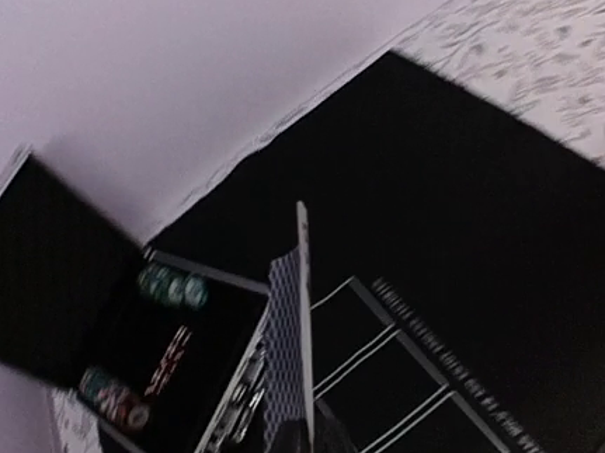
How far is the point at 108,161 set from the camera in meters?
0.579

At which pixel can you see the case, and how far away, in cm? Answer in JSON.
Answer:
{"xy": [167, 349], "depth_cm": 49.0}

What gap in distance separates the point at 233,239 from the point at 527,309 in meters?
0.340

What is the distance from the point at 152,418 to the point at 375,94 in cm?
47.0

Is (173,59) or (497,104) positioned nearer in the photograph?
(497,104)

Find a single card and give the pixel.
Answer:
[287, 342]

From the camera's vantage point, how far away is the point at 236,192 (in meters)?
0.611

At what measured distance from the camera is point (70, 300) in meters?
0.488

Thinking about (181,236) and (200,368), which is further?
(181,236)

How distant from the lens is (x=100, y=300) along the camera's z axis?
20.61 inches

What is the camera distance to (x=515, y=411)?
1.088 feet

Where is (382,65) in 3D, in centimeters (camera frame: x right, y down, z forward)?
(11.1, -22.3, 63.0)

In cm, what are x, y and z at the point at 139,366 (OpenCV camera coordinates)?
(-17.8, 15.6, 49.2)

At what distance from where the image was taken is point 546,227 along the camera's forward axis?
1.319 ft

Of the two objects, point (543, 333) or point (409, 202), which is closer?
point (543, 333)

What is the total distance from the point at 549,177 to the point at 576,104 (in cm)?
10.8

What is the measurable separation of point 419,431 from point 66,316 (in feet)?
1.259

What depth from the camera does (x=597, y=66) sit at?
18.50 inches

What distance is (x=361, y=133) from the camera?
0.571 metres
